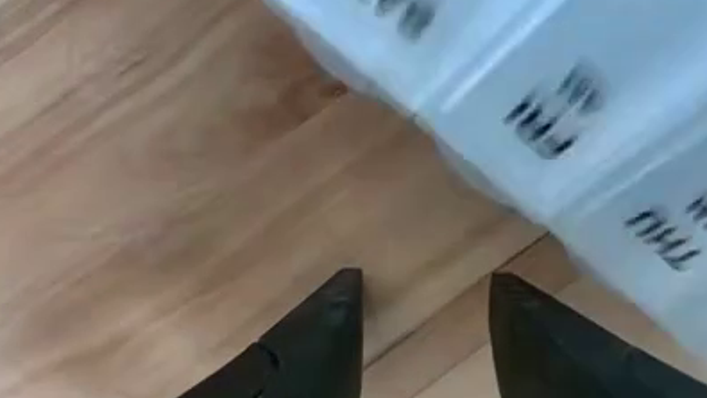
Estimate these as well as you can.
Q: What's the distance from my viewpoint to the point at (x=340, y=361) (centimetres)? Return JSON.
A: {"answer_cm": 8.2}
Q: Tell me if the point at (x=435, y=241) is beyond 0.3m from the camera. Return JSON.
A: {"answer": false}
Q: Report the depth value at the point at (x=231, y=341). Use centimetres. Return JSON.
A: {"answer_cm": 11.1}
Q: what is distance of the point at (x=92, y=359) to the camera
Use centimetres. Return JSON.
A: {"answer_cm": 10.9}
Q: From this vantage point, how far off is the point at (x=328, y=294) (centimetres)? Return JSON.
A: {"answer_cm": 9.3}
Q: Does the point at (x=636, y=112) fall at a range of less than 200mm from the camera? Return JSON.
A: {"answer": true}
